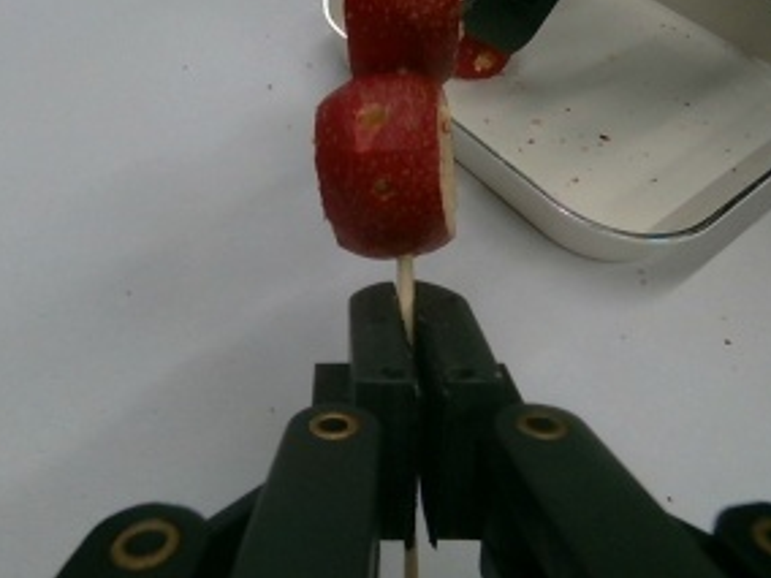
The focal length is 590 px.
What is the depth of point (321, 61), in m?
0.215
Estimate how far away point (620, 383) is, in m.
0.148
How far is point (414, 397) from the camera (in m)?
0.077
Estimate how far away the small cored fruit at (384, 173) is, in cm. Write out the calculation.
True size ≈ 2.6 cm
Edges: (378, 74), (390, 255)
Size in the image = sqrt((390 - 378)^2 + (255 - 74)^2) = 181 px
Depth = focal length * true size / size in the image = 590 * 2.6 / 181 = 8.5 cm
